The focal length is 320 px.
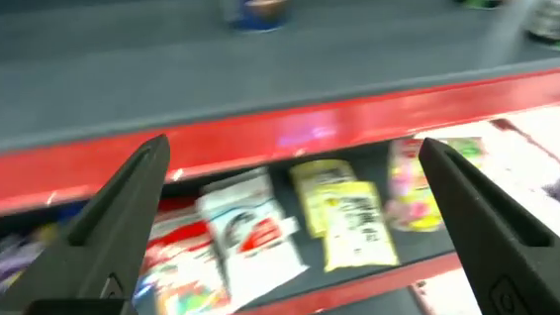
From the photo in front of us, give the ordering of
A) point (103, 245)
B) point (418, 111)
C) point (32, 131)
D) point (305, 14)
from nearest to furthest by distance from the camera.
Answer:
point (103, 245) < point (32, 131) < point (418, 111) < point (305, 14)

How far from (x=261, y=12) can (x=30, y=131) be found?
250 millimetres

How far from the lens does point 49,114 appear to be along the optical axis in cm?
26.2

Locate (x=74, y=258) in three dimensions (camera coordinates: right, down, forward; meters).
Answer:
(-0.048, 0.023, 0.073)

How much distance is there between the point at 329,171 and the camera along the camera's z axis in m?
0.76

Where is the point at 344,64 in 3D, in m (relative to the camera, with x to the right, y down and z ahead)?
(0.062, -0.090, 0.317)

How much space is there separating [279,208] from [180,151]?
1.514 ft

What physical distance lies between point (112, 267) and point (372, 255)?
1.949ft

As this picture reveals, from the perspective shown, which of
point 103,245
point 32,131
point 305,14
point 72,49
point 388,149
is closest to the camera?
point 103,245

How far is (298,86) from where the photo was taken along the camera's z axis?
0.29 metres

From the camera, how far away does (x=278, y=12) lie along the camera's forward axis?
369mm

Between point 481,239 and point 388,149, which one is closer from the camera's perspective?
point 481,239

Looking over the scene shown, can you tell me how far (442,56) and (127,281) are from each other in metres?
0.34

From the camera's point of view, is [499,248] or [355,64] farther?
[355,64]

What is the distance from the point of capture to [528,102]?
326 mm

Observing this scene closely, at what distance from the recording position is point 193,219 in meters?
0.63

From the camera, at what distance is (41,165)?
0.23 metres

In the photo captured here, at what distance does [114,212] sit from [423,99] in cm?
27.8

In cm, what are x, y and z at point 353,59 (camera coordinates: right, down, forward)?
(7.3, -9.7, 32.6)

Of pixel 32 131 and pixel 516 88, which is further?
pixel 516 88

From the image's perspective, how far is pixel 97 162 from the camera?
242 millimetres

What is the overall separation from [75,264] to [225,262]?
544mm

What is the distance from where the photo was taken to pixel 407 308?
95.1 cm
